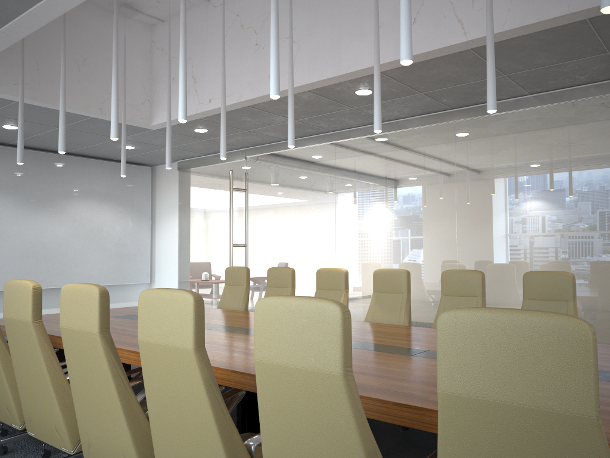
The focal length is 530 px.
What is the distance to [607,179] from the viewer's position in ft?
19.6

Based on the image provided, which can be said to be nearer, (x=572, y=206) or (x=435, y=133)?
(x=572, y=206)

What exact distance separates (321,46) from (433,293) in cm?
359

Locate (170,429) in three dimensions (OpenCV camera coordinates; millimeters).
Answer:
(-662, 984, 2601)

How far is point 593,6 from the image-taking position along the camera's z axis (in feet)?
13.6

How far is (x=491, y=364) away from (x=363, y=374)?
1518 millimetres

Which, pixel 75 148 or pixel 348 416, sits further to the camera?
pixel 75 148

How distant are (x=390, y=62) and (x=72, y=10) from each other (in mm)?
4444

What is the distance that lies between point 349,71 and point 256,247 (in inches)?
178

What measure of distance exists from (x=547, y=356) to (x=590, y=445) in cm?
24

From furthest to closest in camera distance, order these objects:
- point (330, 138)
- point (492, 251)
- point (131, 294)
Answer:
point (131, 294) → point (330, 138) → point (492, 251)

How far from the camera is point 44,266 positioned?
954cm

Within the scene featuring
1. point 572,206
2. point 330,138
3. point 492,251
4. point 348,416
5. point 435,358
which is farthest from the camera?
point 330,138

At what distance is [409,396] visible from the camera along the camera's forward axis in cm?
248

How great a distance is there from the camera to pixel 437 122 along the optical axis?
7.27m

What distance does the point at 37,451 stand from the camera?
4227 millimetres

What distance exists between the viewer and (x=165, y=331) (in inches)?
97.3

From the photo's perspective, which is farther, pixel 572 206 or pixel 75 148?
pixel 75 148

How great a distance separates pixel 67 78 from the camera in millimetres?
6904

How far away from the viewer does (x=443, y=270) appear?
7.17 meters

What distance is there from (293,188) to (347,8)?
3.73 meters

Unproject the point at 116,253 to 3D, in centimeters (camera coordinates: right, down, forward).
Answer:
(-380, 49, 1065)

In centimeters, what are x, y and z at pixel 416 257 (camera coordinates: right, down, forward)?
(156, 41, 744)
